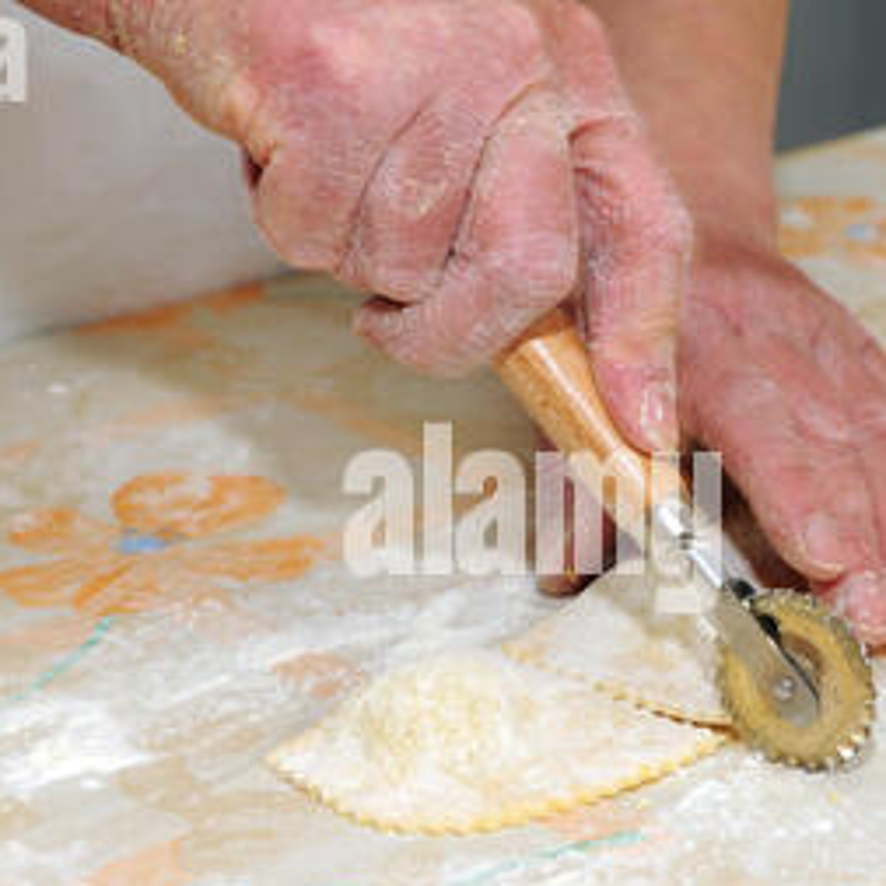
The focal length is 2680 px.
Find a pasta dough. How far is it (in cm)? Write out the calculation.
Pixel: (481, 747)
Edges: (271, 758), (719, 737)
Size in pixels = √((719 − 271)² + (758 − 737)²) = 448 px
Actual size ≈ 9.0 cm
Distance = focal length × actual size ÷ size in pixels = 2680 × 9.0 ÷ 448 = 53.8 cm
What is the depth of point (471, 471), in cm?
68.2
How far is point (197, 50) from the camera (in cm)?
53.2
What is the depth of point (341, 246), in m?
0.54
